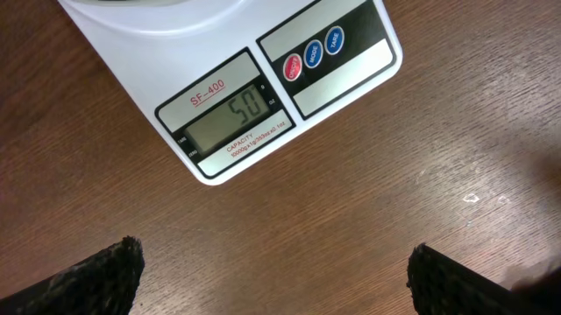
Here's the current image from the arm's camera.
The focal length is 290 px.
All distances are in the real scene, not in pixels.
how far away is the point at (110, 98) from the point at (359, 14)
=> 16.6 cm
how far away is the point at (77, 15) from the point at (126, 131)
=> 7.3 cm
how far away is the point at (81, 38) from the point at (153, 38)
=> 6.2 cm
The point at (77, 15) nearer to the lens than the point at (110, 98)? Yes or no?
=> yes
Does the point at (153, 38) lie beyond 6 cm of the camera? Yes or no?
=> yes
